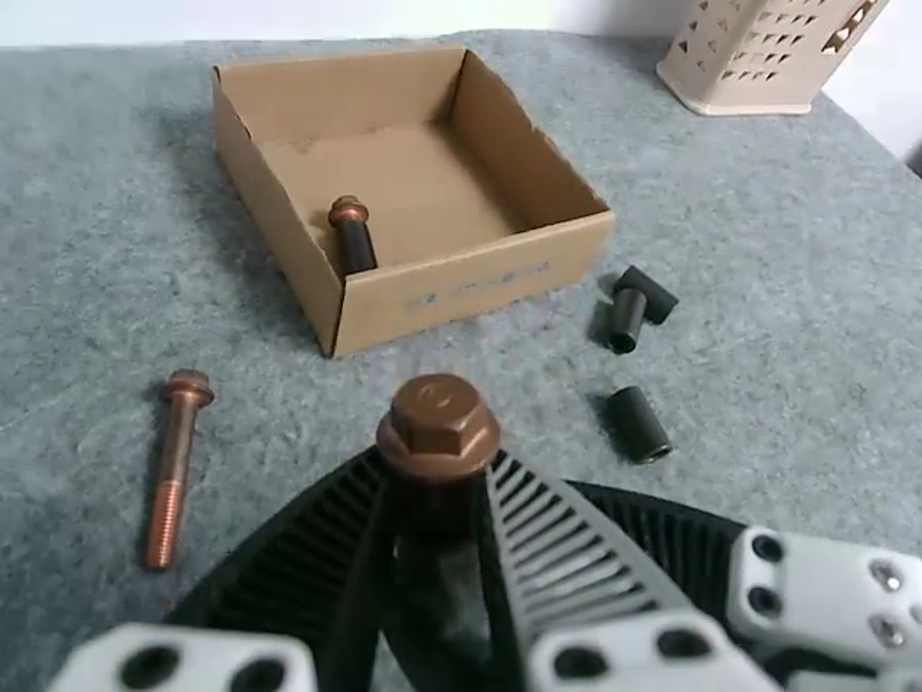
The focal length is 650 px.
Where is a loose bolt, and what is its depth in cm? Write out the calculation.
Location: (170, 483)
Opposite edges: (164, 569), (193, 369)
Size in the image = √((193 - 164)² + (569 - 369)²) = 202 px
Real size ≈ 7.4 cm
Distance = focal length · real size / size in the image = 650 · 7.4 / 202 = 23.8 cm
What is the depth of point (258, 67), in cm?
32.5
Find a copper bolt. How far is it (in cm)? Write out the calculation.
Location: (435, 421)
Opposite edges: (388, 462), (483, 401)
Size in the image = √((483 - 388)² + (462 - 401)²) = 113 px
Real size ≈ 2.0 cm
Distance = focal length · real size / size in the image = 650 · 2.0 / 113 = 11.5 cm
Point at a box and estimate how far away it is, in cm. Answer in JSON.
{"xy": [476, 289], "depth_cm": 30.7}
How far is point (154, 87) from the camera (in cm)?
36.9
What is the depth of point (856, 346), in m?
0.395
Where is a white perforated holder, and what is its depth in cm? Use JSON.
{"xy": [757, 49], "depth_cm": 47.8}
